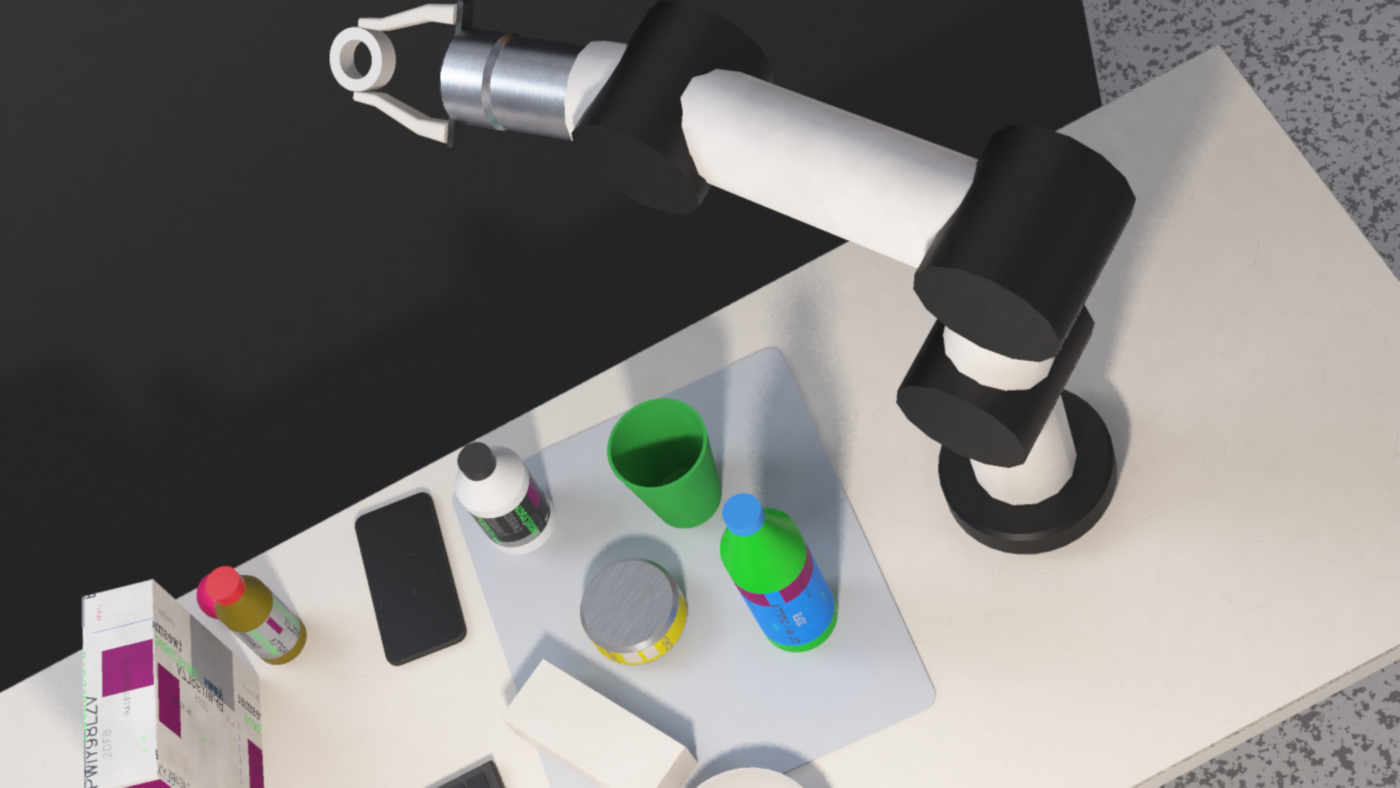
How far from the camera would you say the block @ (595,734) is, in feet? Roughly is fine. Digits only.
6
Seen from the camera, which is farther off, the bottle @ (256,615) or point (937,132)?
point (937,132)
If I drew a straight line from the bottle @ (256,615) to the block @ (595,734), how long would it be, in feet? Roughly is fine. Digits only.
1
